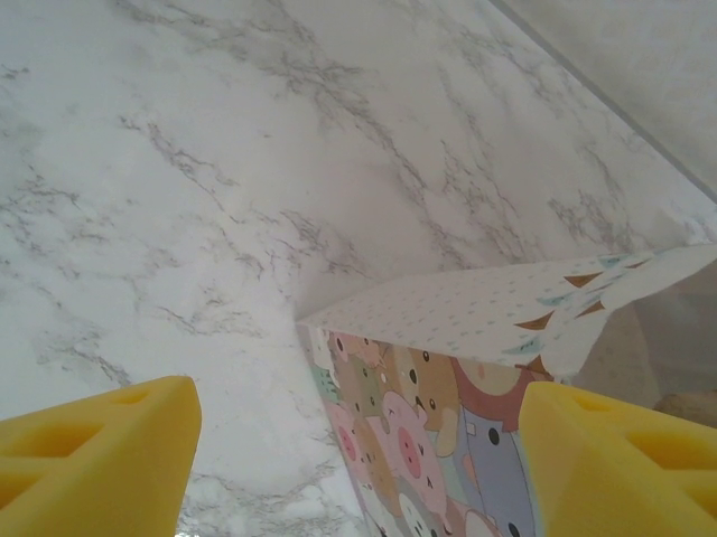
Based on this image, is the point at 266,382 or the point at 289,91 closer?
the point at 266,382

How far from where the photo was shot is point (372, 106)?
1.361 feet

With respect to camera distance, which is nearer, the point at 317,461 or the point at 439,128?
the point at 317,461

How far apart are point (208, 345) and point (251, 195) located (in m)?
0.13

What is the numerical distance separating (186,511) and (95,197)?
0.24 meters

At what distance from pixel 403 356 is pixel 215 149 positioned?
0.24 metres

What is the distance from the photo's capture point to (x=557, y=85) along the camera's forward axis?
519mm

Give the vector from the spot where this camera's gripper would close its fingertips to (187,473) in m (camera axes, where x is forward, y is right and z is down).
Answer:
(-0.004, -0.037, 0.014)

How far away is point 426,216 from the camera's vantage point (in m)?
0.43

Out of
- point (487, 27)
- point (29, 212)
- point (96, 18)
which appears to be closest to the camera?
point (29, 212)

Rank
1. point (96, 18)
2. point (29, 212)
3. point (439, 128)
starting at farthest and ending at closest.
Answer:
point (439, 128) > point (96, 18) > point (29, 212)

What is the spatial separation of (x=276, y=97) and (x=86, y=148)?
15.4 cm

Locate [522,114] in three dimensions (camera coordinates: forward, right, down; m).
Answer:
(0.493, 0.189, -0.174)

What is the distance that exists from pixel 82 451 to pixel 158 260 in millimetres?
292

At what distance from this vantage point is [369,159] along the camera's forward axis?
1.344 ft

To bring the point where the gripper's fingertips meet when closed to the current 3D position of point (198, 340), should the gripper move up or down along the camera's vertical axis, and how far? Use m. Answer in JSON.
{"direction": "down", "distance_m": 0.027}

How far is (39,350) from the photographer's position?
0.30 metres

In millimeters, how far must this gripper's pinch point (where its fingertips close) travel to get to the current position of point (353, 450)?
270

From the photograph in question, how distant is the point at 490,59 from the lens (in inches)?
18.85

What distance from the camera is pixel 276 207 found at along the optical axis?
37.1 cm

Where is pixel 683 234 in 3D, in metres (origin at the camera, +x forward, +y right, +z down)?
(0.602, 0.456, -0.046)

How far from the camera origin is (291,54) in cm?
38.6

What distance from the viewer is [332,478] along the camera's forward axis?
0.38m

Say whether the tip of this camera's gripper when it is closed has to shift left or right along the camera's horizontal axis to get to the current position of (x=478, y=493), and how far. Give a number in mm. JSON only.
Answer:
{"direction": "right", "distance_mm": 49}

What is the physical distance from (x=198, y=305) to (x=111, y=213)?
9.3 centimetres

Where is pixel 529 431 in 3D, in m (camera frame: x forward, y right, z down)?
(0.092, 0.037, 0.035)

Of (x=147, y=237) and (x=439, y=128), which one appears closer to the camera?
(x=147, y=237)
